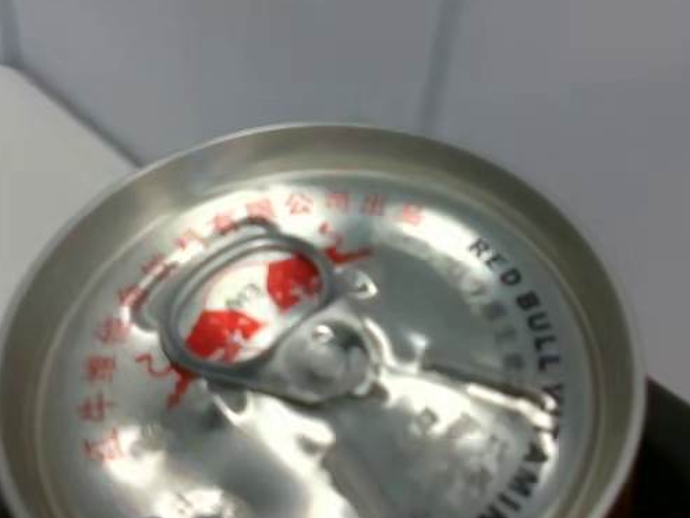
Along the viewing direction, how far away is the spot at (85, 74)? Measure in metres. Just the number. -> 0.590
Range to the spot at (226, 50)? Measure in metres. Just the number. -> 0.460
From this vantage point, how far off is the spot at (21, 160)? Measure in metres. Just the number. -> 0.604
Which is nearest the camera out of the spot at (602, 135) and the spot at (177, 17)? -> spot at (602, 135)
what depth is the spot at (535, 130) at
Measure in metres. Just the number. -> 0.341
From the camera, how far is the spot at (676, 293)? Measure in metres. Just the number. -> 0.332
